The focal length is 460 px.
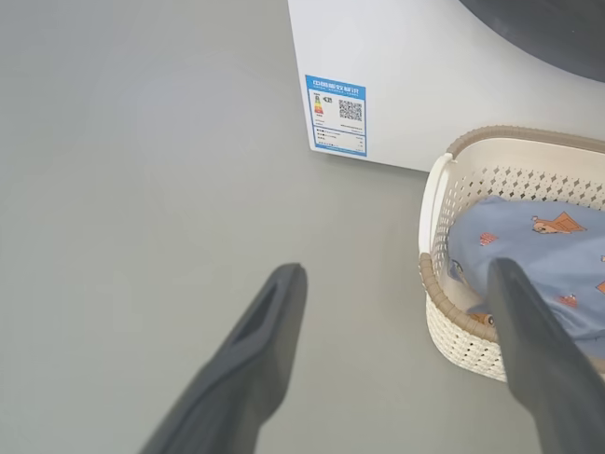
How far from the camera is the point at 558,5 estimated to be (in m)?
0.29

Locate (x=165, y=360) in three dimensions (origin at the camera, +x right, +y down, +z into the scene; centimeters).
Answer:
(-12.3, 12.3, 47.4)

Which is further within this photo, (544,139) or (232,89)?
(232,89)

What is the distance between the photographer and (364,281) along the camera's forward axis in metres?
0.49

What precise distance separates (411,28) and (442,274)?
0.763 ft

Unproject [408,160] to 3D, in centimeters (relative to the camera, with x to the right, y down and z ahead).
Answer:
(12.4, -7.8, 53.3)

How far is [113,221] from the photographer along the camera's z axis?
57.1 centimetres

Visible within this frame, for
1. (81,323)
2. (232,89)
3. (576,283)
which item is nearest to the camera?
(576,283)

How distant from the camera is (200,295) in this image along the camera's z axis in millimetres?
507

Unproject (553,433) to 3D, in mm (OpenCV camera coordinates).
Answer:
(38, 32, 65)

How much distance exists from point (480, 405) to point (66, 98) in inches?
25.89

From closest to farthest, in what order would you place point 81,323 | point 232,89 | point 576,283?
point 576,283, point 81,323, point 232,89

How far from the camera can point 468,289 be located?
1.457 feet

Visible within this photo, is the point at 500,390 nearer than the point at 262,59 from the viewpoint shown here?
Yes

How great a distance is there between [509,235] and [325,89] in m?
0.24

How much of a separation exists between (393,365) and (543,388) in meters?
0.39

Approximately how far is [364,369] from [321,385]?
41 millimetres

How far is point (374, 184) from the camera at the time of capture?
563 millimetres

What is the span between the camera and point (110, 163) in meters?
0.62

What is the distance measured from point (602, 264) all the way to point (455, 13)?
0.25m

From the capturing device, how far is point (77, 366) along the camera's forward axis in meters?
0.48

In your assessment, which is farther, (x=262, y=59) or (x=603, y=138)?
(x=262, y=59)

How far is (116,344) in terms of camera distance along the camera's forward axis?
48.9 centimetres
